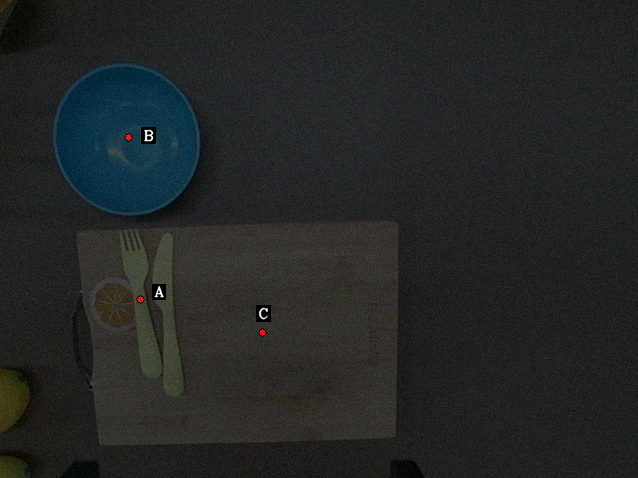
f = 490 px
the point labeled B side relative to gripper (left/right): left
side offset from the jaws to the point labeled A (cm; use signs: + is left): +13.2
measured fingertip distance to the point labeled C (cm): 35.7
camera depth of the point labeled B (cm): 48.4
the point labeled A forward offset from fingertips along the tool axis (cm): 34.8
